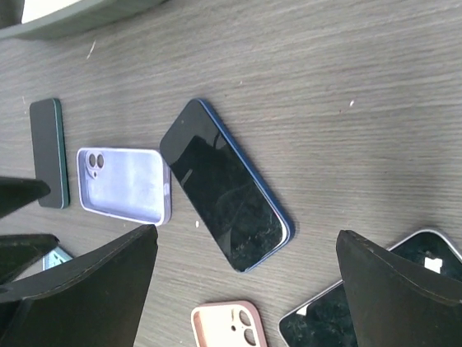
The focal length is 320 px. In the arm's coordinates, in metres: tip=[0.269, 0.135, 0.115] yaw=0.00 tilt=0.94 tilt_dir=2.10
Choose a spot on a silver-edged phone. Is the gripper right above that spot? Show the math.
Silver-edged phone: pixel (326, 336)
Spot straight below the gripper: (327, 210)
Offset right in the picture: about 0.005 m
Offset up in the picture: about -0.093 m
Picture right, in the arm's axes = (cos(yaw), sin(yaw)) = (cos(0.00), sin(0.00)) = (1.000, 0.000)
Picture up, in the arm's axes = (-sin(yaw), cos(yaw)) = (0.000, 1.000)
Move = offset right * picture right + offset up * picture up = 0.005 * (1.000, 0.000) + (-0.093) * (0.000, 1.000) = (0.005, -0.093) m
Goal = tip + move = (0.269, 0.135) + (0.005, -0.093) = (0.274, 0.042) m
Distance to move = sqrt(0.005^2 + (-0.093)^2) = 0.093 m
Lined up (within 0.02 m)? 0.093 >= 0.02, so no
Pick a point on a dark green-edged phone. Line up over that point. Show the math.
Dark green-edged phone: pixel (49, 152)
Spot straight below the gripper: (327, 210)
Offset right in the picture: about -0.381 m
Offset up in the picture: about 0.047 m
Picture right, in the arm's axes = (cos(yaw), sin(yaw)) = (cos(0.00), sin(0.00)) = (1.000, 0.000)
Picture up, in the arm's axes = (-sin(yaw), cos(yaw)) = (0.000, 1.000)
Move = offset right * picture right + offset up * picture up = -0.381 * (1.000, 0.000) + 0.047 * (0.000, 1.000) = (-0.381, 0.047) m
Goal = tip + move = (0.269, 0.135) + (-0.381, 0.047) = (-0.112, 0.182) m
Distance to move = sqrt((-0.381)^2 + 0.047^2) = 0.384 m
Lined up before the move (within 0.02 m)? 0.384 >= 0.02, so no
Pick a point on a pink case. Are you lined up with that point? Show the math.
Pink case: pixel (234, 346)
Spot straight below the gripper: (327, 210)
Offset right in the picture: about -0.084 m
Offset up in the picture: about -0.133 m
Picture right, in the arm's axes = (cos(yaw), sin(yaw)) = (cos(0.00), sin(0.00)) = (1.000, 0.000)
Picture up, in the arm's axes = (-sin(yaw), cos(yaw)) = (0.000, 1.000)
Move = offset right * picture right + offset up * picture up = -0.084 * (1.000, 0.000) + (-0.133) * (0.000, 1.000) = (-0.084, -0.133) m
Goal = tip + move = (0.269, 0.135) + (-0.084, -0.133) = (0.185, 0.002) m
Distance to move = sqrt((-0.084)^2 + (-0.133)^2) = 0.157 m
Lined up (within 0.02 m)? 0.157 >= 0.02, so no
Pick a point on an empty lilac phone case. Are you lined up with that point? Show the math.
Empty lilac phone case: pixel (122, 185)
Spot straight below the gripper: (327, 210)
Offset right in the picture: about -0.235 m
Offset up in the picture: about 0.008 m
Picture right, in the arm's axes = (cos(yaw), sin(yaw)) = (cos(0.00), sin(0.00)) = (1.000, 0.000)
Picture up, in the arm's axes = (-sin(yaw), cos(yaw)) = (0.000, 1.000)
Move = offset right * picture right + offset up * picture up = -0.235 * (1.000, 0.000) + 0.008 * (0.000, 1.000) = (-0.235, 0.008) m
Goal = tip + move = (0.269, 0.135) + (-0.235, 0.008) = (0.034, 0.143) m
Distance to move = sqrt((-0.235)^2 + 0.008^2) = 0.235 m
Lined up (within 0.02 m)? 0.235 >= 0.02, so no
